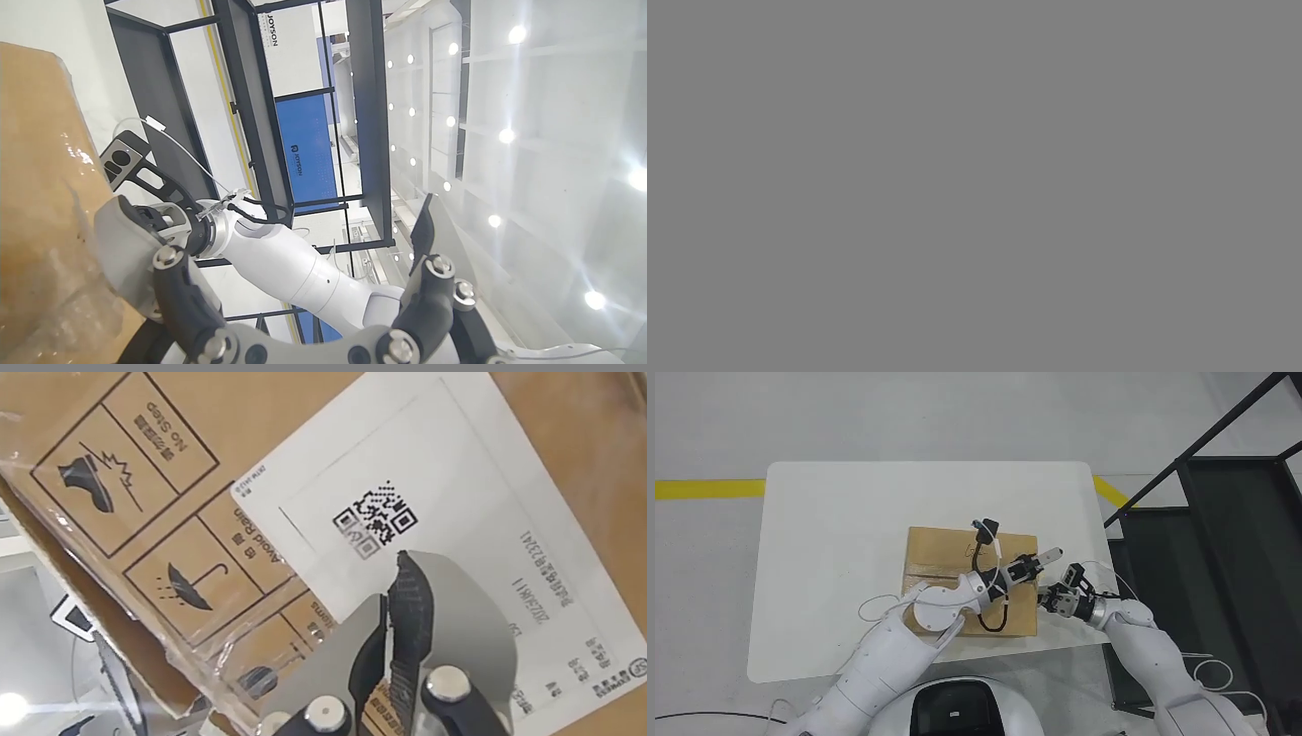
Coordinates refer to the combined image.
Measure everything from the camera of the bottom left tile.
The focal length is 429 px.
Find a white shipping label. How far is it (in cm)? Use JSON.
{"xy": [464, 492], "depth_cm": 12.6}
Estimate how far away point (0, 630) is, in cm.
392.0
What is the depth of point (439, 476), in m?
0.124
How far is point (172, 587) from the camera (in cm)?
13.9
